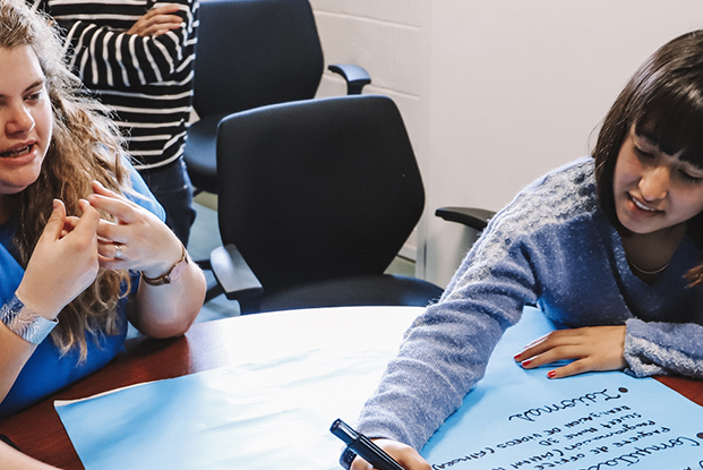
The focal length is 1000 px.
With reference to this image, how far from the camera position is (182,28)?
227cm

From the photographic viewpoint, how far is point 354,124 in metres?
2.18

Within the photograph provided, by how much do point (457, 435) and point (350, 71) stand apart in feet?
6.83

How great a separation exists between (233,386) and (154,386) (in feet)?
0.34

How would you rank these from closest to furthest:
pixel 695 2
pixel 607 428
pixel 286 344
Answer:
1. pixel 607 428
2. pixel 286 344
3. pixel 695 2

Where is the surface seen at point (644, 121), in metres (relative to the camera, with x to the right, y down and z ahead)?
(0.37, -0.14, 1.35)

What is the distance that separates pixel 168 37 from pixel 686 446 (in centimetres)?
151

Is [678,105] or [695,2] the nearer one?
[678,105]

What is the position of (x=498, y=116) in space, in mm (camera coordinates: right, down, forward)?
(331, -267, 2397)

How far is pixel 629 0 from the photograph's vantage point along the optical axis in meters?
2.09

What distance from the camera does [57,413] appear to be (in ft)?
3.90

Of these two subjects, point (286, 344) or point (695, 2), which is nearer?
point (286, 344)

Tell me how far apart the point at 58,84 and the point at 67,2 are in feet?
2.90

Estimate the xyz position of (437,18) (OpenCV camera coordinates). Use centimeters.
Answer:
(19, -50, 247)

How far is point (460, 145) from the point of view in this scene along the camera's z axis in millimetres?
2510

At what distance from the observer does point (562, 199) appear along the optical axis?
1457mm

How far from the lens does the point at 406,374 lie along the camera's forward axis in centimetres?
118

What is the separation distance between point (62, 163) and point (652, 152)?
789 millimetres

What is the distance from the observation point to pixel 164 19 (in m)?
2.25

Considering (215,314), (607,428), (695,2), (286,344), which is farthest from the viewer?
(215,314)

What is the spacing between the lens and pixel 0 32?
4.25 feet

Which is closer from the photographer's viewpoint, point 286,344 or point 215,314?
point 286,344

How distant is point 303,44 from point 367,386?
6.80 feet
